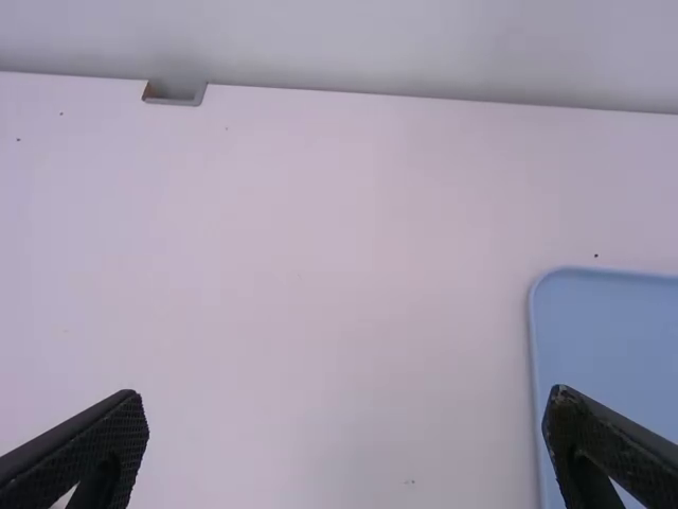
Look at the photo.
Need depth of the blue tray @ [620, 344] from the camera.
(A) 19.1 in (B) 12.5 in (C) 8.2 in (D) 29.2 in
B

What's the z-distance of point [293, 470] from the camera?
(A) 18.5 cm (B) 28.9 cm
B

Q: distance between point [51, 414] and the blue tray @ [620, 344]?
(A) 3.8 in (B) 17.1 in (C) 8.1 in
B

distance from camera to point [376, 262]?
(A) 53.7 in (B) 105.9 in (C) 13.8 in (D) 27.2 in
C

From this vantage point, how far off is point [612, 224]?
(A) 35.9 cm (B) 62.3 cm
A

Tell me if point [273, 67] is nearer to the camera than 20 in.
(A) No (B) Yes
B

